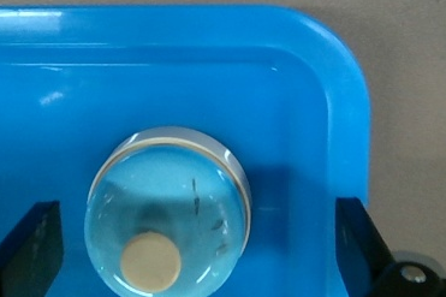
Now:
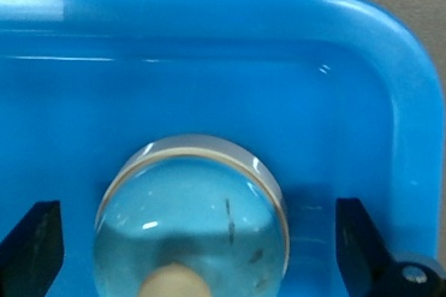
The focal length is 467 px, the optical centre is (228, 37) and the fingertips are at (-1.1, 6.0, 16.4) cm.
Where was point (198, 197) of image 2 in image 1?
[170, 178]
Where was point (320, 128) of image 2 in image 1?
[274, 118]
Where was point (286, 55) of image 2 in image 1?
[244, 59]
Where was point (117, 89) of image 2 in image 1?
[105, 89]
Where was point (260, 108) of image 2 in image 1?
[224, 103]
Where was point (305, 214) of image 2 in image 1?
[265, 190]
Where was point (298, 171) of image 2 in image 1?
[257, 153]
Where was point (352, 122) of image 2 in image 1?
[300, 113]
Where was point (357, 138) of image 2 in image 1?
[303, 126]
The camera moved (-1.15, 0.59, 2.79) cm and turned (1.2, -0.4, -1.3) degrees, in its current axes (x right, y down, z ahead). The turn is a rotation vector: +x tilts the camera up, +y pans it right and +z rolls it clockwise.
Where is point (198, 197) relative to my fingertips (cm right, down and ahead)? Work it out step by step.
In image 1: (170, 178)
Lens distortion: small
Corrected for the turn = (170, 178) rotated by (-1.2, 0.4, 1.3) degrees = (170, 187)
Parallax in x = 170 − 198 = -28 px
Pixels from centre = 170 − 228 = -58 px
Depth = (focal length × move right − pixels from centre × move ahead) / parallax = (467 × (-1.15) − (-58) × 2.79) / (-28) = (-537.05 − (-161.82)) / (-28) = -375.23 / (-28) = 13.4 cm
Right of the camera = (x − centre x) × depth / focal length = (198 − 228) × 13.4 / 467 = -0.9 cm
Down from the camera = (y − centre y) × depth / focal length = (197 − 37) × 13.4 / 467 = 4.6 cm
Offset = (right, down, depth) − fingertips = (-0.9, 4.6, 13.4) − (-1.1, 6.0, 16.4) = (0.2, -1.4, -3.0) cm
Between the fingers? maybe
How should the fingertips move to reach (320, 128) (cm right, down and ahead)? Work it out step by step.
In image 1: (274, 118)
Lens distortion: small
Corrected for the turn = (274, 118) rotated by (-1.2, 0.4, 1.3) degrees = (276, 129)
Parallax in x = 276 − 320 = -44 px
Pixels from centre = 276 − 228 = 48 px
Depth = (focal length × move right − pixels from centre × move ahead) / parallax = (467 × (-1.15) − 48 × 2.79) / (-44) = (-537.05 − 133.92) / (-44) = -670.97 / (-44) = 15.2 cm
Right of the camera = (x − centre x) × depth / focal length = (320 − 228) × 15.2 / 467 = 3.0 cm
Down from the camera = (y − centre y) × depth / focal length = (128 − 37) × 15.2 / 467 = 3.0 cm
Offset = (right, down, depth) − fingertips = (3.0, 3.0, 15.2) − (-1.1, 6.0, 16.4) = (4.1, -3.0, -1.2) cm
Between the fingers? no
